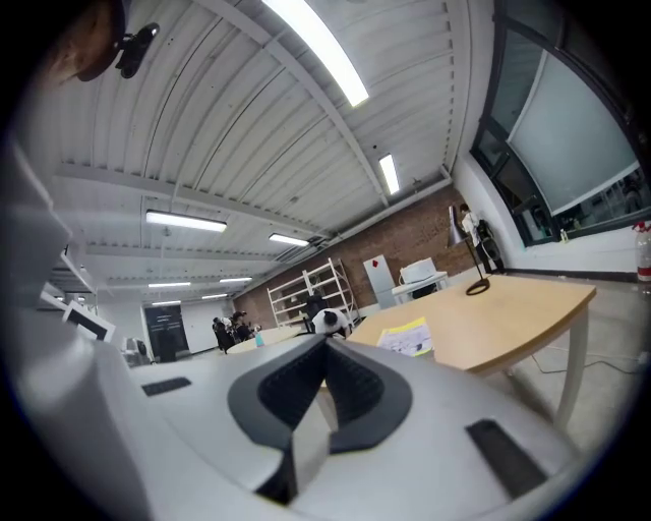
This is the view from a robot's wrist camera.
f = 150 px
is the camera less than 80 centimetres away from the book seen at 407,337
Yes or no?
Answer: yes
